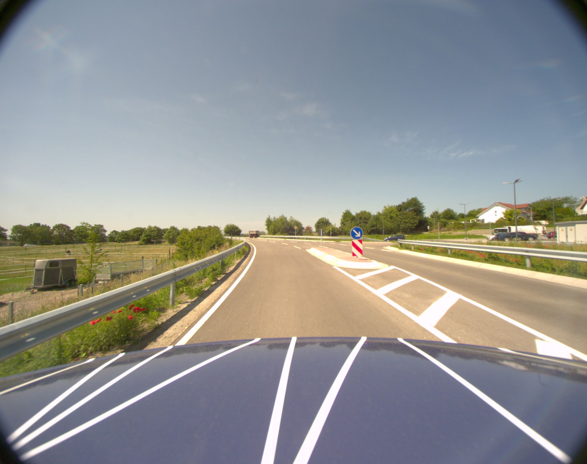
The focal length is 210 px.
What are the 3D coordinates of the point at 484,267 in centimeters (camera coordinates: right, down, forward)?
(811, 144, 880)

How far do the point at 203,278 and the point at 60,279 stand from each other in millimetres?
21182

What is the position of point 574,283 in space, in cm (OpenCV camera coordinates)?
(868, 151, 640)

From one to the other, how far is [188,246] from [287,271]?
21.2m

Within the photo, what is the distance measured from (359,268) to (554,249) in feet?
57.9

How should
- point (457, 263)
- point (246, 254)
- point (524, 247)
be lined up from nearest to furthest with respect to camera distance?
point (457, 263), point (246, 254), point (524, 247)

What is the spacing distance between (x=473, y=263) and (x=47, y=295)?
29668mm

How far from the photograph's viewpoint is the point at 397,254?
588 inches

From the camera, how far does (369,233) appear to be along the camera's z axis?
75083mm

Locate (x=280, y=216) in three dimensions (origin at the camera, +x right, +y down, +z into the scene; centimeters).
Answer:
(-442, -579, 6594)

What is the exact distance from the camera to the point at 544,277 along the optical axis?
6.81 metres

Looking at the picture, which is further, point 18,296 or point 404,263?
point 18,296

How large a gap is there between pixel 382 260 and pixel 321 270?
4916 millimetres

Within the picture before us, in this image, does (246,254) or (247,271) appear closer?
(247,271)

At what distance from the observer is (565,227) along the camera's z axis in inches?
708

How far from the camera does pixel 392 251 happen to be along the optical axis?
17.1 metres

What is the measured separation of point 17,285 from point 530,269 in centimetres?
3667

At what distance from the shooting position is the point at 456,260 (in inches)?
432

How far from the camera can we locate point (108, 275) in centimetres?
1938

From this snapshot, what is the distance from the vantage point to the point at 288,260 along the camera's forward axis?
1174 cm

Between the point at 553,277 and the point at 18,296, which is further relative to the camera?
the point at 18,296

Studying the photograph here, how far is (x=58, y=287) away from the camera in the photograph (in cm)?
1981

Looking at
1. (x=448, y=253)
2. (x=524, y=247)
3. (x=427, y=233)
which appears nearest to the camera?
(x=448, y=253)
